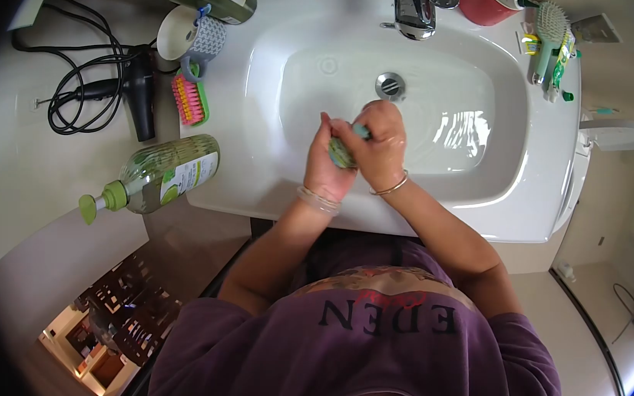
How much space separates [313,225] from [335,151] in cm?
10.6

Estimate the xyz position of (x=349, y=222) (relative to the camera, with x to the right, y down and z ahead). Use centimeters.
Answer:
(5.5, 4.2, 39.7)

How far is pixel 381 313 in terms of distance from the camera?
8.19 inches

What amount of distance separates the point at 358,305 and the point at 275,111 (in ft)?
1.209

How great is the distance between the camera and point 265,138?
423 mm

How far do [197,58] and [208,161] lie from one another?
186 mm

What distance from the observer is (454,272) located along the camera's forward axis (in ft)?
0.886

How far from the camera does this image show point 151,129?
0.400m

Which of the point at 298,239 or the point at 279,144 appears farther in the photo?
the point at 279,144

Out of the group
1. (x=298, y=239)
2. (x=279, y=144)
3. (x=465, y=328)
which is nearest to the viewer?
(x=465, y=328)

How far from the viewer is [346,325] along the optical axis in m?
0.187

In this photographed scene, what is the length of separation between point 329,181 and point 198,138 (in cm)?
25.4

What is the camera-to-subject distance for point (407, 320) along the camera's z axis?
0.611 feet

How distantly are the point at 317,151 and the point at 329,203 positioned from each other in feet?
0.242

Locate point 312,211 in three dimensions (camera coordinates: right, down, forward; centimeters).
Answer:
(-0.6, 1.8, 32.2)

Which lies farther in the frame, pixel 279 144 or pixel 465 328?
pixel 279 144

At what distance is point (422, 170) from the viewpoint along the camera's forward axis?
1.454ft

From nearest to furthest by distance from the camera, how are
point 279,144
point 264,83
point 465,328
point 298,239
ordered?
point 465,328
point 298,239
point 264,83
point 279,144

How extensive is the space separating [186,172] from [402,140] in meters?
0.306

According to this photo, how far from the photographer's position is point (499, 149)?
336mm

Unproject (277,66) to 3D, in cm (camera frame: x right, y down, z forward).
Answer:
(-7.7, -24.6, 39.3)

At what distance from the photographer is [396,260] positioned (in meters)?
0.354
